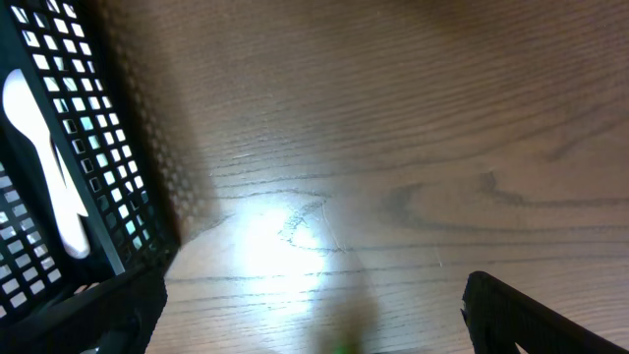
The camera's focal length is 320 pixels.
Query: Which object, the point at (153, 46) or the point at (117, 249), has more distance to the camera? Answer in a sentence.
Result: The point at (153, 46) lies farther out.
Query: In this image, is the black basket near (90, 126) over 100mm away from the camera? Write 1 for yes and 0 for no.
Result: 1
Query: What is the distance between the camera and the point at (537, 119)? No need to be exact. Answer in a sentence.
Result: The camera is 238mm from the point at (537, 119).
